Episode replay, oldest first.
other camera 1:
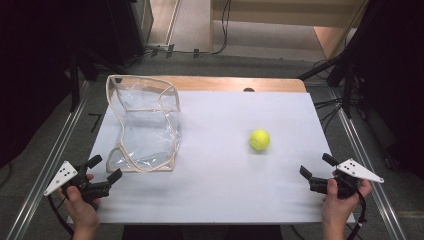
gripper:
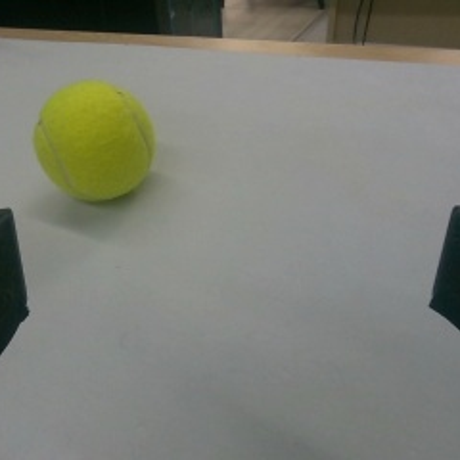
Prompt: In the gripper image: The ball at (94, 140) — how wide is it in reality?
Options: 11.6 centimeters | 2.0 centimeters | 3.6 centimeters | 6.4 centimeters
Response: 6.4 centimeters

